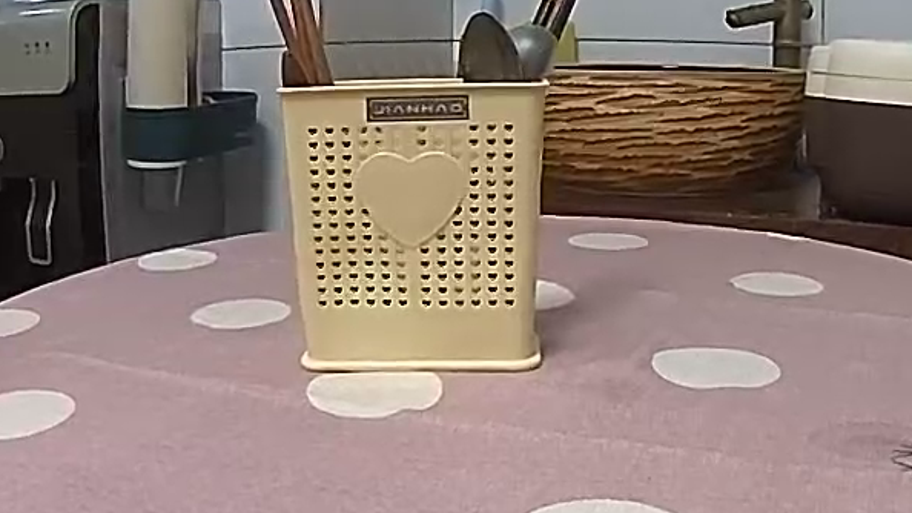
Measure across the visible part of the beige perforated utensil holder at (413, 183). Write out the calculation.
Actual span ≈ 13.2 cm
Edges: (292, 225), (538, 225)
Span in the image = 538 - 292 = 246 px
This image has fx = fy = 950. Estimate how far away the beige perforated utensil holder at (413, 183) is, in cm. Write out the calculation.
Depth = focal length · actual span / span in the image = 950 · 13.2 / 246 = 51.0 cm
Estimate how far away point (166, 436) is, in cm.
41.4
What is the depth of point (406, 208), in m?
0.486
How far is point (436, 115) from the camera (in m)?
0.474
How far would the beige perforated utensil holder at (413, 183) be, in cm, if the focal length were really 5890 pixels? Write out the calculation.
Depth = focal length · actual span / span in the image = 5890 · 13.2 / 246 = 316.0 cm
